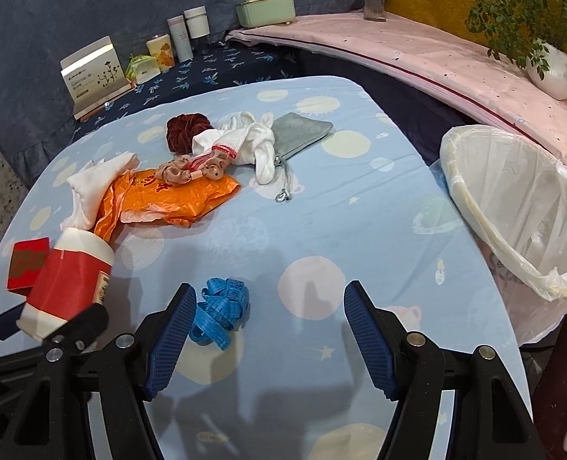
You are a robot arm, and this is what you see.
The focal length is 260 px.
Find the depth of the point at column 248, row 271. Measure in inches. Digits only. 7.6
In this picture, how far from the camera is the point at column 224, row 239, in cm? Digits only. 21.2
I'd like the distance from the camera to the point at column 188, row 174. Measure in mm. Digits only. 219
